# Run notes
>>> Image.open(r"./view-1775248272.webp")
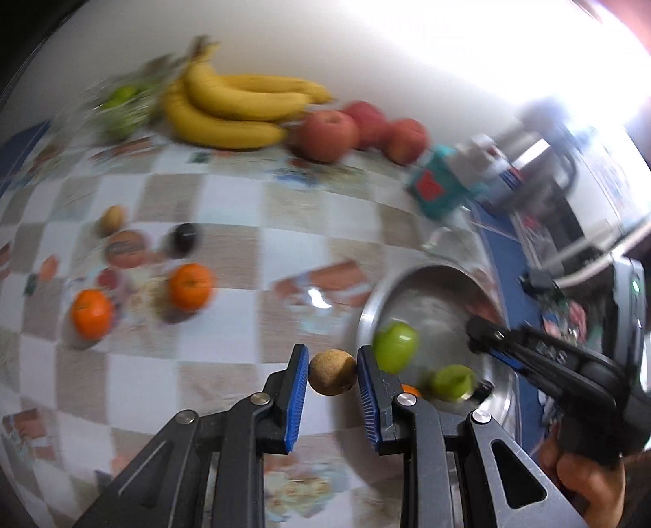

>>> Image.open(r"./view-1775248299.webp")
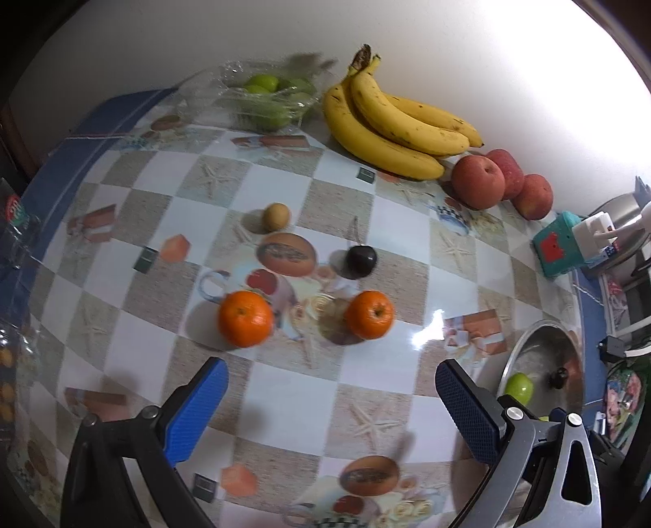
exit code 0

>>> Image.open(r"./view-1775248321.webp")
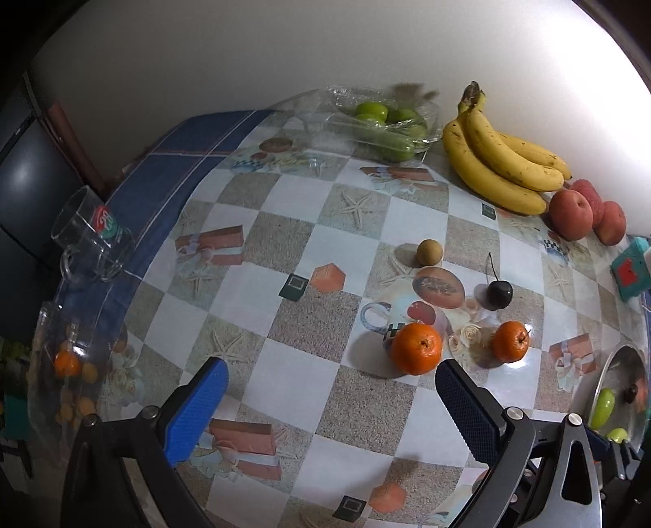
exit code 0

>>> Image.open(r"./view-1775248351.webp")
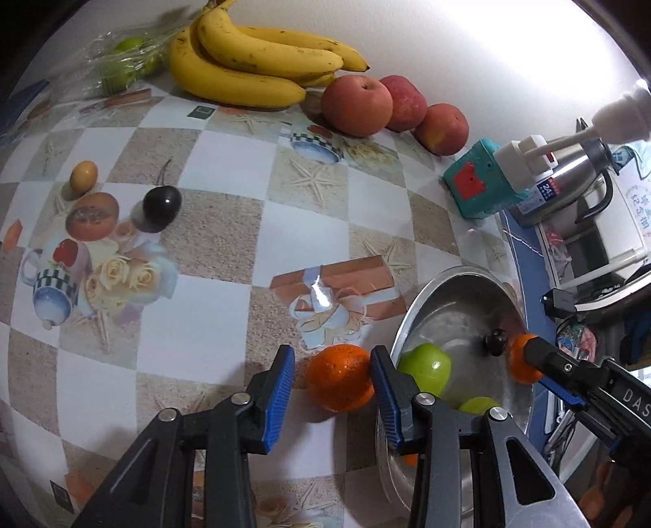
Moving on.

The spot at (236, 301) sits 0.142 metres from the camera.
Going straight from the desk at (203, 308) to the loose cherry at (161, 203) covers 0.070 metres.
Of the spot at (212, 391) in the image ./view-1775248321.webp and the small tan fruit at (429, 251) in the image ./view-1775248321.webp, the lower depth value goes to the spot at (212, 391) in the image ./view-1775248321.webp.
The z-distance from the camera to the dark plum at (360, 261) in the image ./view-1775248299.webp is 0.203 metres.
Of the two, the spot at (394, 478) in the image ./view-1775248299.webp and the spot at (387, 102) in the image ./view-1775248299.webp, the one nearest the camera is the spot at (394, 478) in the image ./view-1775248299.webp.
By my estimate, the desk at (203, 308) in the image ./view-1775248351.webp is 0.133 metres from the camera.
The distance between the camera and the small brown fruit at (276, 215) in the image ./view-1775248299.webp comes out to 0.199 metres.
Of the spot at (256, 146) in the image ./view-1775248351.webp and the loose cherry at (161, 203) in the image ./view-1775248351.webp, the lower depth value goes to the loose cherry at (161, 203) in the image ./view-1775248351.webp.
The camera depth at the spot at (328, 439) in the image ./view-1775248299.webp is 0.165 metres.
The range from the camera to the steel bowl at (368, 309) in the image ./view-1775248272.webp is 0.204 metres.
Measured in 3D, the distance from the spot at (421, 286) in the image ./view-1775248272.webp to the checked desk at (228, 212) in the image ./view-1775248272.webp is 0.216 metres.
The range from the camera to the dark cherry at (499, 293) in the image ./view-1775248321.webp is 0.194 metres.
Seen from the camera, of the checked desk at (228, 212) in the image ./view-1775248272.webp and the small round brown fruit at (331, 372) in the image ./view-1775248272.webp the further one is the checked desk.
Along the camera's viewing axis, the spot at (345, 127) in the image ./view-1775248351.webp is 0.212 metres out.
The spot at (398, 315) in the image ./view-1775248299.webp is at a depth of 0.211 metres.
